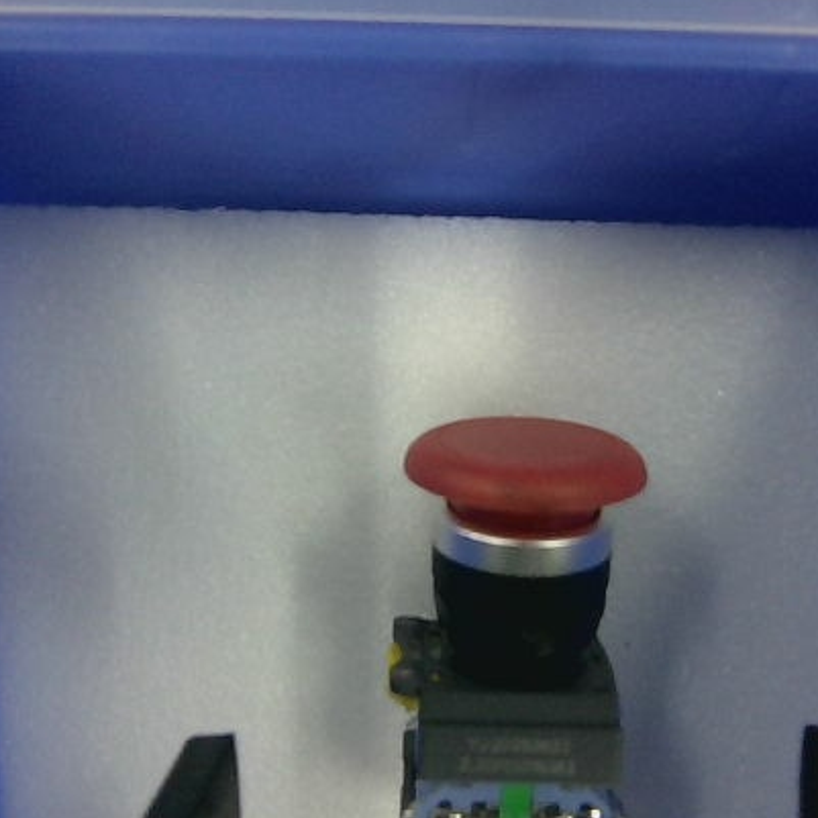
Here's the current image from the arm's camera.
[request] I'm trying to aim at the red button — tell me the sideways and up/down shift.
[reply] 0.1 cm to the left, 4.9 cm up.
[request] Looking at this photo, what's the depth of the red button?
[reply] Roughly 15.4 cm.
